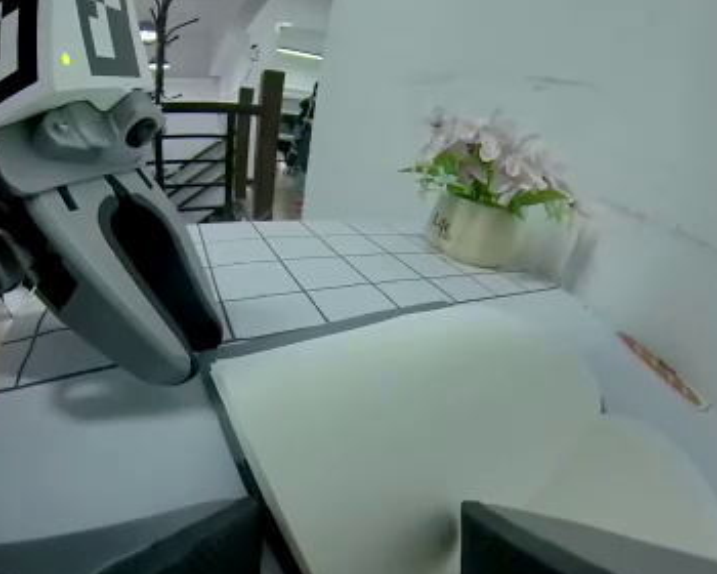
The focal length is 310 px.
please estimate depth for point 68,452 0.10 m.
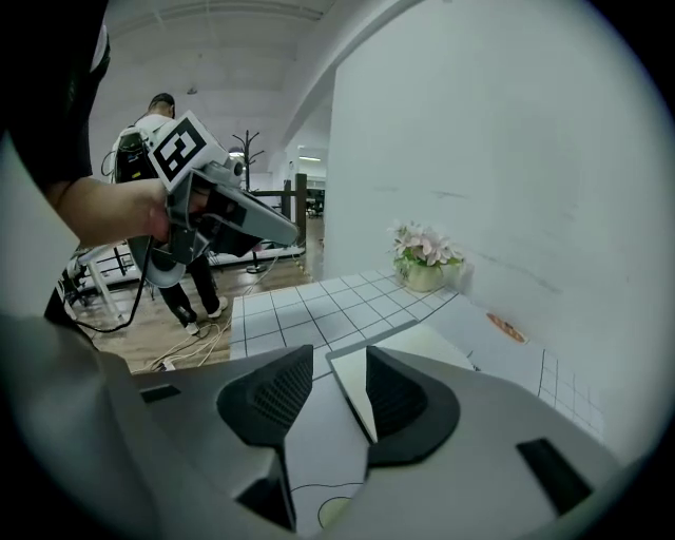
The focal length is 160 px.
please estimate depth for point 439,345 0.27 m.
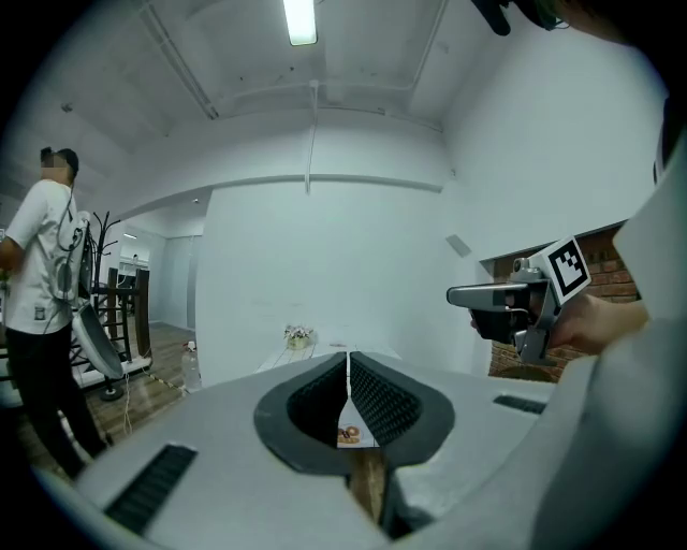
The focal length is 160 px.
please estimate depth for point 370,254 1.28 m.
